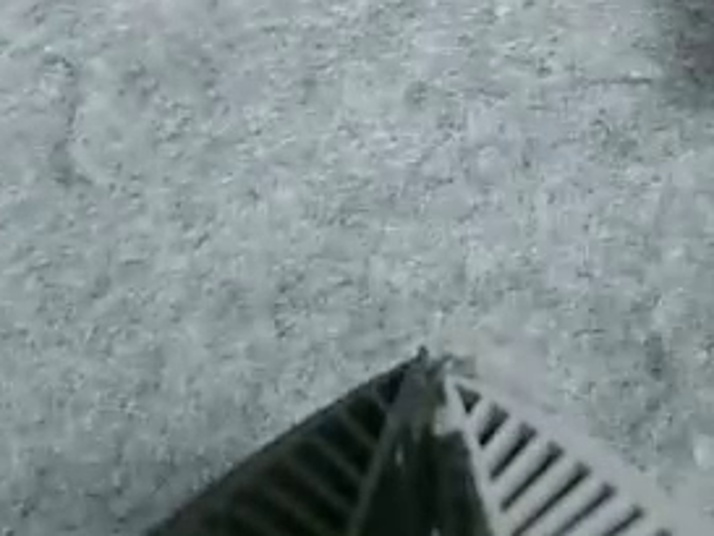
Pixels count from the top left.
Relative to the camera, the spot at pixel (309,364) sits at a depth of nine inches.
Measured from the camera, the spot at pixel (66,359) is nine inches away.
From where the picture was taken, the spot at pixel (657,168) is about nine inches away.
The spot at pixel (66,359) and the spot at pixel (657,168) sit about five inches from each other.
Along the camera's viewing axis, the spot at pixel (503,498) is four inches out.
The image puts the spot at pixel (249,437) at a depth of eight inches.
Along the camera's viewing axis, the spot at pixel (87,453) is nine inches out.
